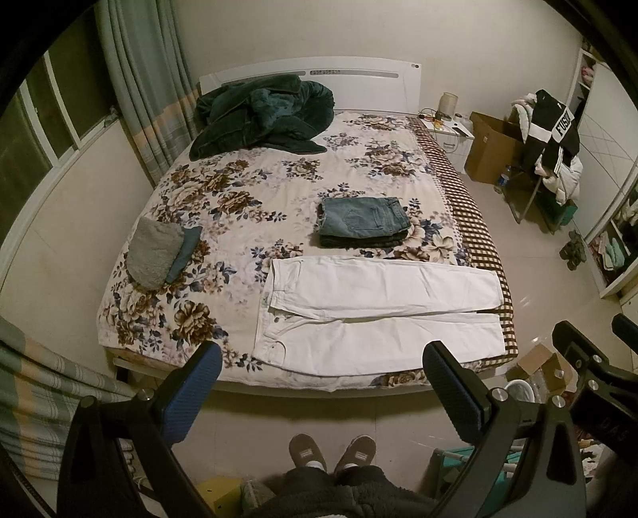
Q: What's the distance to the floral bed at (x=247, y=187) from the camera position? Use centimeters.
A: Approx. 121.6 cm
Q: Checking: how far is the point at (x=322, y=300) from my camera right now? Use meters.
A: Approx. 0.846 m
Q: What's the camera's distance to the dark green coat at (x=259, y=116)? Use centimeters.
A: Approx. 129.6 cm
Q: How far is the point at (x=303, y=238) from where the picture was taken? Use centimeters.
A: Approx. 101.2 cm
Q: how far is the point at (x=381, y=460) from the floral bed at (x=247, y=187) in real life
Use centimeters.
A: Approx. 160.8 cm
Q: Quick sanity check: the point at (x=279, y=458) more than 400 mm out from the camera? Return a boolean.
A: True
